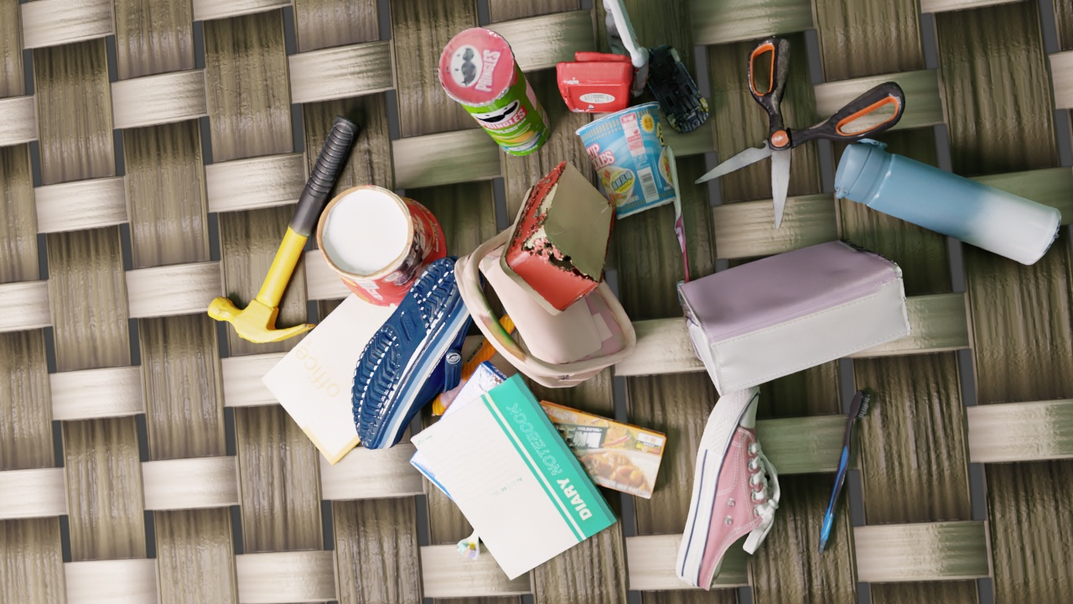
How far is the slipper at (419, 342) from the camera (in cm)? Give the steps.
Edge pixels: (455, 258), (365, 447)
True size across the view: about 24.2 cm
Apparent size = sqrt((455 - 365)^2 + (447 - 258)^2) = 209 px
Focal length: about 770 px
Distance from the camera = focal length * true size / apparent size = 770 * 24.2 / 209 = 89.2 cm
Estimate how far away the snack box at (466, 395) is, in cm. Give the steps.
Edge pixels: (486, 361), (429, 482)
True size across the view: about 15.7 cm
Apparent size = sqrt((486 - 429)^2 + (482 - 361)^2) = 134 px
Distance from the camera = focal length * true size / apparent size = 770 * 15.7 / 134 = 90.2 cm
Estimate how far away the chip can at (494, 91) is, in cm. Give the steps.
Edge pixels: (461, 31), (526, 155)
True size across the view: about 14.8 cm
Apparent size = sqrt((526 - 461)^2 + (155 - 31)^2) = 140 px
Distance from the camera = focal length * true size / apparent size = 770 * 14.8 / 140 = 81.4 cm
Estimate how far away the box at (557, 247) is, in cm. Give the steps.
Edge pixels: (517, 284), (605, 197)
True size across the view: about 12.7 cm
Apparent size = sqrt((605 - 517)^2 + (284 - 197)^2) = 124 px
Distance from the camera = focal length * true size / apparent size = 770 * 12.7 / 124 = 78.9 cm
